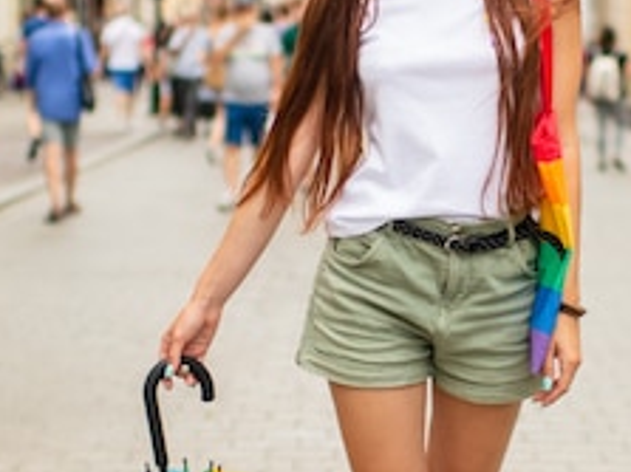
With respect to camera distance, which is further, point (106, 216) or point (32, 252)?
point (106, 216)

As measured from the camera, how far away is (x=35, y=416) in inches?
298

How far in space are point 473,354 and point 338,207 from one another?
35cm

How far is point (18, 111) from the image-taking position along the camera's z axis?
3341cm

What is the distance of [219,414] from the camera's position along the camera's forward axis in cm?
764

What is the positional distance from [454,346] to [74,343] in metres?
6.18

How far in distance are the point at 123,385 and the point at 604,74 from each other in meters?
13.7

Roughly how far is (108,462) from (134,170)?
1449cm

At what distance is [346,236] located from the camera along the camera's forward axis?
342 cm

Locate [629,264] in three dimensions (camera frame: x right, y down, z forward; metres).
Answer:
(2.08, 0.19, 12.86)

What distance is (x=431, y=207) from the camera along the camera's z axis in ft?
11.0

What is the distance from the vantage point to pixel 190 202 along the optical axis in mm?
17255

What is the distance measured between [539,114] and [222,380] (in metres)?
5.24

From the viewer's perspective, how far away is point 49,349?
30.2 ft

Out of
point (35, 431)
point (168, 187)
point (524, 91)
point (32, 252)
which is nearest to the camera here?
point (524, 91)

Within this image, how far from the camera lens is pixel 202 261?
12.8 meters

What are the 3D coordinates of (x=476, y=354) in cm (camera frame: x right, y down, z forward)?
(28, 21, 339)

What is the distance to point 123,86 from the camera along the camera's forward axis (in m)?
28.7

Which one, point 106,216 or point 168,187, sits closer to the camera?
point 106,216

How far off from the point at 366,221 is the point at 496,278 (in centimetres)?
25

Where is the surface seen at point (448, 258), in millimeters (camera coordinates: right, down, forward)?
(229, 39, 3346)

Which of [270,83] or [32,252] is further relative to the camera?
[270,83]

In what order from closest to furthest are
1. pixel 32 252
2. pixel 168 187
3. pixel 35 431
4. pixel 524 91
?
pixel 524 91
pixel 35 431
pixel 32 252
pixel 168 187
